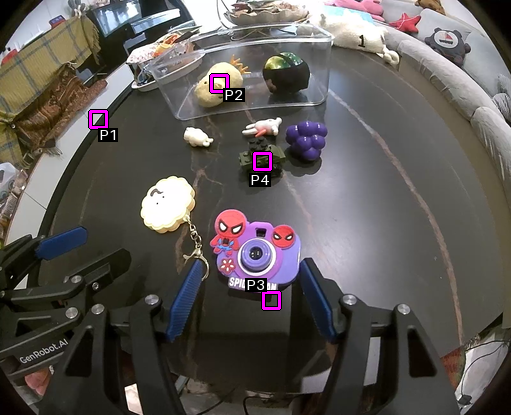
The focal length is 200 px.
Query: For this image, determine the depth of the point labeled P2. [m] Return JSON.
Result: {"estimate_m": 0.203}
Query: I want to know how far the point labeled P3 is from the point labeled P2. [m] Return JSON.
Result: {"estimate_m": 0.236}
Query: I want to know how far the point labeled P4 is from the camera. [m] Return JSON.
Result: {"estimate_m": 0.163}
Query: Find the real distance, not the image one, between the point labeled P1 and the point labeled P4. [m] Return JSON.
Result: {"estimate_m": 1.489}
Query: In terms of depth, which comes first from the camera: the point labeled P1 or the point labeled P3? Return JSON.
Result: {"estimate": "point labeled P3"}
